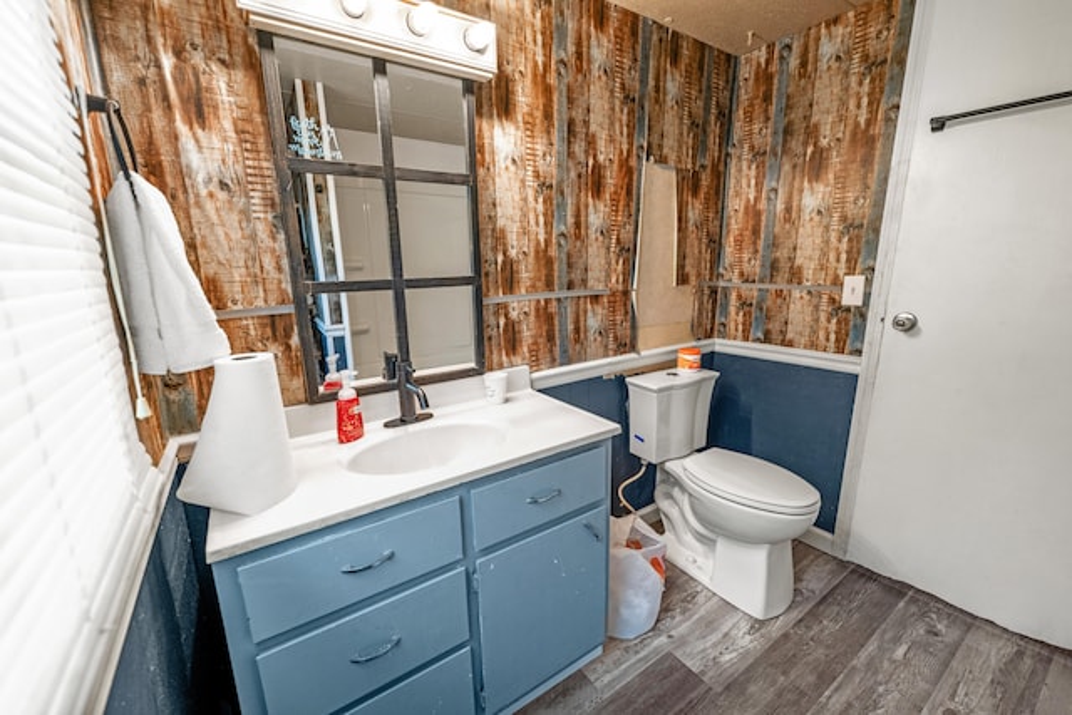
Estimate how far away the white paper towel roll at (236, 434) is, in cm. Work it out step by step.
Opposite edges: (272, 354), (226, 512)
Real span ≈ 32.6 cm
Apparent span = √((272 − 226)² + (512 − 354)²) = 165 px
Focal length ≈ 450 px
Distance from the camera = focal length × real span ÷ apparent span = 450 × 32.6 ÷ 165 = 88.9 cm
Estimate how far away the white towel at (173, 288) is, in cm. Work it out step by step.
Opposite edges: (137, 172), (186, 373)
Real span ≈ 39.8 cm
Apparent span = √((186 − 137)² + (373 − 172)²) = 207 px
Distance from the camera = focal length × real span ÷ apparent span = 450 × 39.8 ÷ 207 = 86.5 cm
